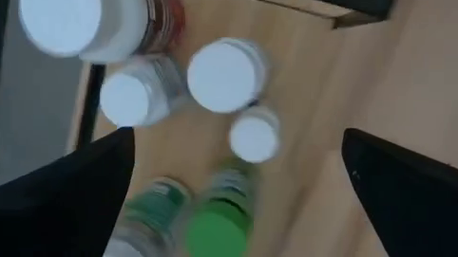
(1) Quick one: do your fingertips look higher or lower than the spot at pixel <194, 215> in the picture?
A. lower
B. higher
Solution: B. higher
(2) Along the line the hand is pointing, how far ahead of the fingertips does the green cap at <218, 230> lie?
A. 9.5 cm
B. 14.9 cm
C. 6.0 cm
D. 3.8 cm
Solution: C. 6.0 cm
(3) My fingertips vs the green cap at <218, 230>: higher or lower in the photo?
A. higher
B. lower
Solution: A. higher
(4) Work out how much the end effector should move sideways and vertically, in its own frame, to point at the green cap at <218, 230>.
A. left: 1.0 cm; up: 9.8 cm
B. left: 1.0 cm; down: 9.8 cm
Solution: B. left: 1.0 cm; down: 9.8 cm
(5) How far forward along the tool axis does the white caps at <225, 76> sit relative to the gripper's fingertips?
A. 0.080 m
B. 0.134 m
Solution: A. 0.080 m
